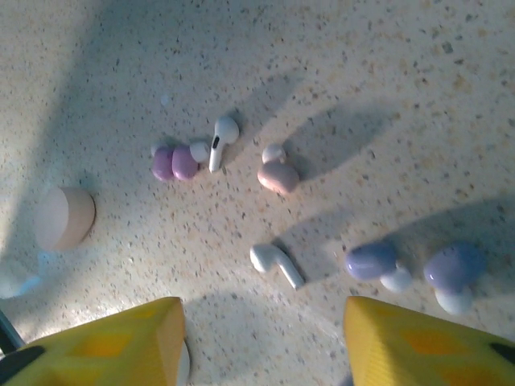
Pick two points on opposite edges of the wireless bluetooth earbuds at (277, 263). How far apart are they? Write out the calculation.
Actual size: about 2.8 cm
Endpoints: (250, 250), (299, 274)
Size in the image = sqrt((299 - 250)^2 + (274 - 250)^2) = 55 px
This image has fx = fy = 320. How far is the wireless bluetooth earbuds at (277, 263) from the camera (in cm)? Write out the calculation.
Distance = focal length * actual size / size in the image = 320 * 2.8 / 55 = 16.3 cm
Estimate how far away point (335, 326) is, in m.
0.153
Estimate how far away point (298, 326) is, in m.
0.163
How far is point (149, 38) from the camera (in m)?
0.223
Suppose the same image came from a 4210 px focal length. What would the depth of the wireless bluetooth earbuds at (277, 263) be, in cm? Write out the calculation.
Distance = focal length * actual size / size in the image = 4210 * 2.8 / 55 = 214.3 cm
